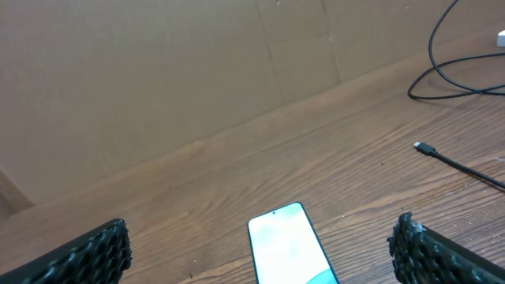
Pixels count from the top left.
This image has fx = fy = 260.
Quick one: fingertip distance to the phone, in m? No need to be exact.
Distance is 0.20 m.
